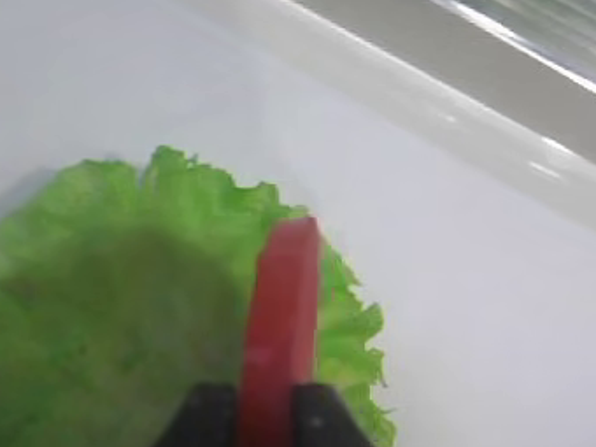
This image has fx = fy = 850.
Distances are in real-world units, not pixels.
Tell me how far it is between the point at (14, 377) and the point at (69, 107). 71mm.
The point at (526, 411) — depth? 244mm.
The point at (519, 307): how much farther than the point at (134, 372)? 46mm.
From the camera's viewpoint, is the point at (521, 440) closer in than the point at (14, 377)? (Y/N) N.
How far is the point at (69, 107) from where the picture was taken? 220mm.
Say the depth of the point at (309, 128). 235mm.
